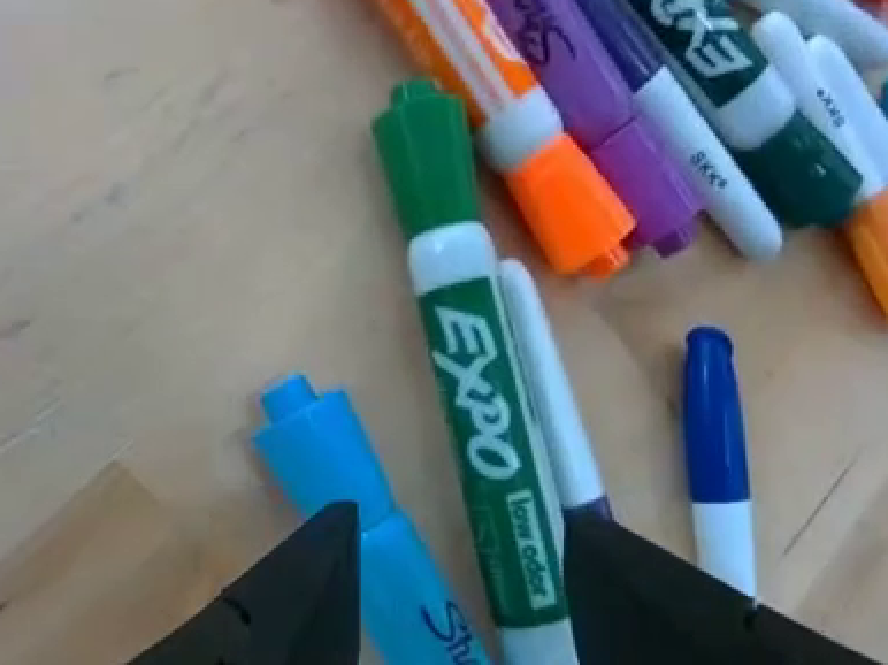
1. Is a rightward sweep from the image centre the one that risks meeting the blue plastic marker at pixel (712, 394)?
yes
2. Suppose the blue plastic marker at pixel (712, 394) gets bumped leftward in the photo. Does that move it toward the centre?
yes
